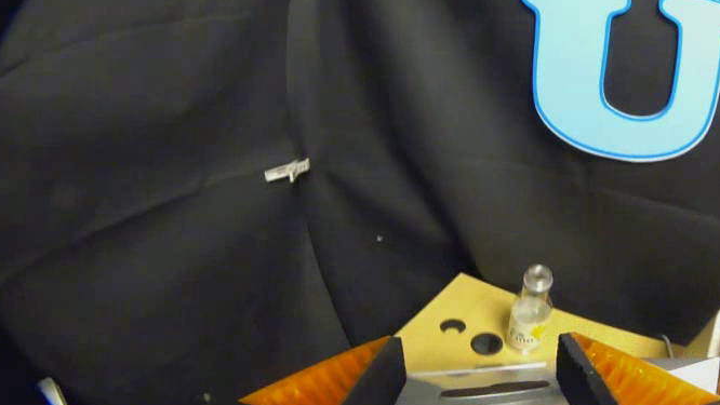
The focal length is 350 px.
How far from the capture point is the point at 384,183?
0.714 metres

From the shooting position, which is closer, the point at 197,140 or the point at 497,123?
the point at 497,123

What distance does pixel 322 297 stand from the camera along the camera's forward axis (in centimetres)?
92.5

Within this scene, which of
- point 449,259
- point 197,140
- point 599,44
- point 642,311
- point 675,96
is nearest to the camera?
point 675,96

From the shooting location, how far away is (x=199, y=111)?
0.615m

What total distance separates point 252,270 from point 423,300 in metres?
0.436

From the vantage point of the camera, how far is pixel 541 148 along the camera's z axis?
469mm

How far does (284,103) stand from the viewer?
0.713m

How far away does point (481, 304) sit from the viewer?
606mm

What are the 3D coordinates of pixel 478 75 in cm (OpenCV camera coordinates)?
(17.4, -23.0, 48.6)

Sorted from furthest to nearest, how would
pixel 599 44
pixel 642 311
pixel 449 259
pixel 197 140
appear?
1. pixel 449 259
2. pixel 197 140
3. pixel 642 311
4. pixel 599 44

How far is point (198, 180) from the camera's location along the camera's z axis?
0.665 m

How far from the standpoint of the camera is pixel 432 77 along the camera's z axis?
1.729 feet

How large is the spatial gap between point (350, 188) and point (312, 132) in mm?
162

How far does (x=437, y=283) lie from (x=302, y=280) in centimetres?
35.4

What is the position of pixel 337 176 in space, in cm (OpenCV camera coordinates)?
(-5.1, -6.4, 76.6)

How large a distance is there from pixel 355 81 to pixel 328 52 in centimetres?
9.4

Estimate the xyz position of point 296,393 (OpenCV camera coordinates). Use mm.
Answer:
(-29, 77, 108)

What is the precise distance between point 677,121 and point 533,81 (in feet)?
0.724

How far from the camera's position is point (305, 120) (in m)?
0.728

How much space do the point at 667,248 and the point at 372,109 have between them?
0.595 meters

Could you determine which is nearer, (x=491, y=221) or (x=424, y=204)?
(x=491, y=221)

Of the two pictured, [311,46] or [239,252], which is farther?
[239,252]
